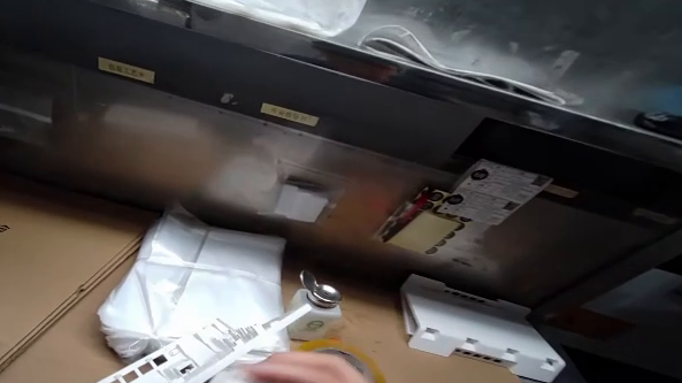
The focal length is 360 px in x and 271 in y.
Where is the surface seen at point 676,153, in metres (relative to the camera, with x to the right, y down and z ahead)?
(0.316, -0.038, 0.467)

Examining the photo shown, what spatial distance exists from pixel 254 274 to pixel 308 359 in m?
0.337

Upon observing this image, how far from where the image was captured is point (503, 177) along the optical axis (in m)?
0.559

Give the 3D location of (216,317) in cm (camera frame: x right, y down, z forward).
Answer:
(-13.6, 18.3, 36.1)

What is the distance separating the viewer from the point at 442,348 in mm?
530

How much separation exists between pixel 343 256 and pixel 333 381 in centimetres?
47.6

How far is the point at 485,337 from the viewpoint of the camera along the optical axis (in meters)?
0.557

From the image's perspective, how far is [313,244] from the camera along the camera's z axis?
622mm

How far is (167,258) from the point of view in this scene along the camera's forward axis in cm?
44.1

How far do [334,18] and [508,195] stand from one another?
14.31 inches

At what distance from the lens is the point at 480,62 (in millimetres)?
503

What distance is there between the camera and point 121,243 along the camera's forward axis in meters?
0.468

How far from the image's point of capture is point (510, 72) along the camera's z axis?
0.507 m

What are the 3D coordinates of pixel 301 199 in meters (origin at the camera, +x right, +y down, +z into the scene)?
(-0.061, 0.015, 0.559)

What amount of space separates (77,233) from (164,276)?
181mm

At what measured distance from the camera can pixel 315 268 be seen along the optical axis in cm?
62.5
